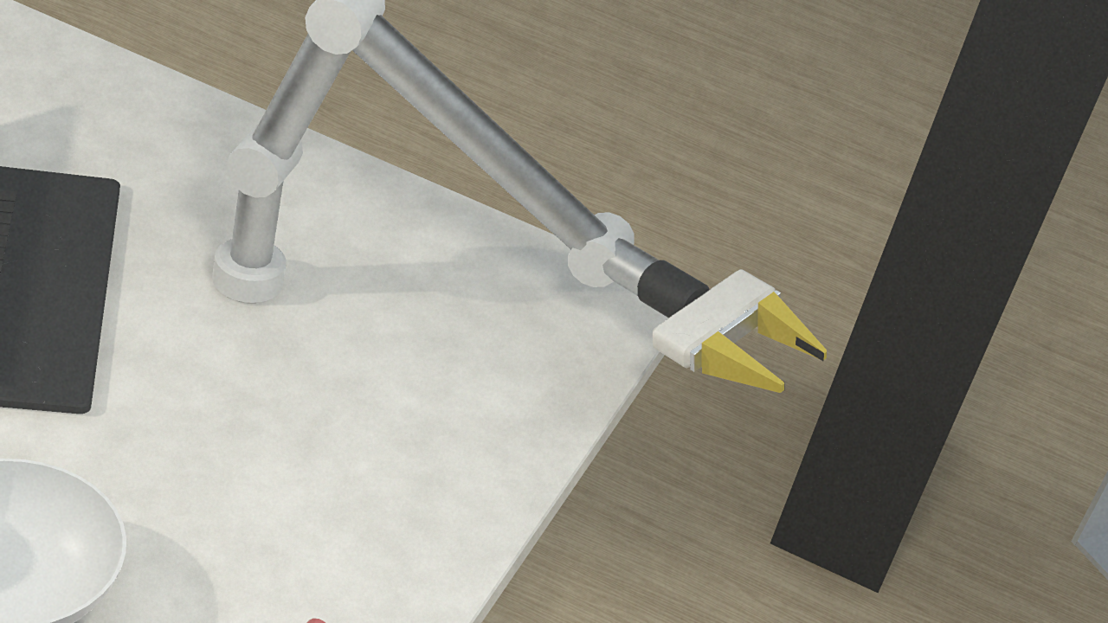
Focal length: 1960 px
**Depth estimate for pixel (964, 259), please.**
about 2.42 metres

**From where this photo was taken, how far away is pixel (930, 489)?**
about 2.95 metres

**In this picture, how far from the camera is pixel (656, 587)?**
about 2.67 metres

**Distance of pixel (625, 243) from the lens?**
about 1.91 metres

**How far off is pixel (868, 599) from whoever took this picture?**
about 2.74 metres

**Does the gap between the lens and pixel (271, 86) exceed 8 metres? True or false?**
false

**How far is pixel (1058, 542) from me, looking through this camera?**
about 2.92 metres

**Please estimate how far pixel (930, 489) lies from pixel (964, 259).**
about 0.63 metres

